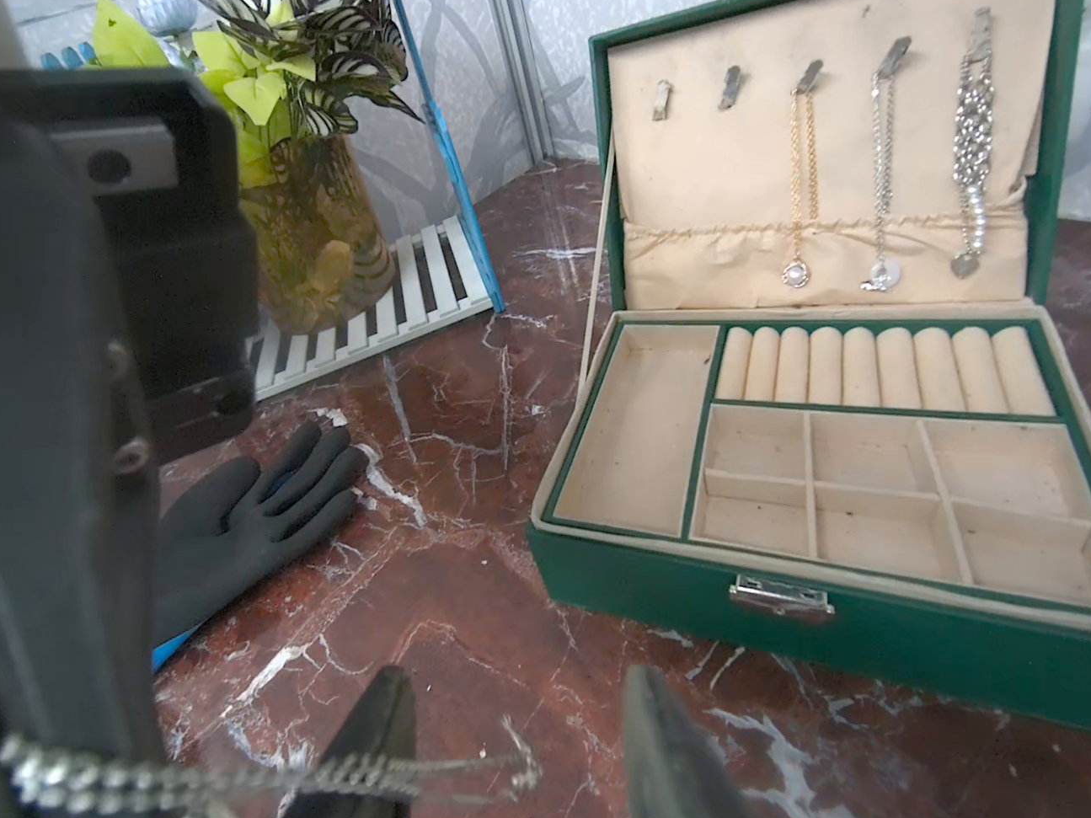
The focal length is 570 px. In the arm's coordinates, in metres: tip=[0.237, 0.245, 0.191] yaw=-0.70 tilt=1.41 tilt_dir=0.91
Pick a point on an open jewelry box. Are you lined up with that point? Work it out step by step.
Open jewelry box: pixel (854, 643)
Spot straight below the gripper: below the image
Error right in the image: about 0.096 m
Error up in the image: about 0.080 m
Image right, in the arm's axes = (cos(yaw), sin(yaw)) = (cos(-0.70), sin(-0.70)) = (0.765, -0.644)
Image up, in the arm's axes = (-sin(yaw), cos(yaw)) = (0.644, 0.765)
Move = error right * image right + error up * image up = 0.096 * (0.765, -0.644) + 0.080 * (0.644, 0.765) = (0.125, -0.001) m
Goal = tip + move = (0.237, 0.245) + (0.125, -0.001) = (0.362, 0.244) m
Length of the move = sqrt(0.125^2 + (-0.001)^2) = 0.125 m
Lined up (within 0.02 m)? 0.125 >= 0.02, so no
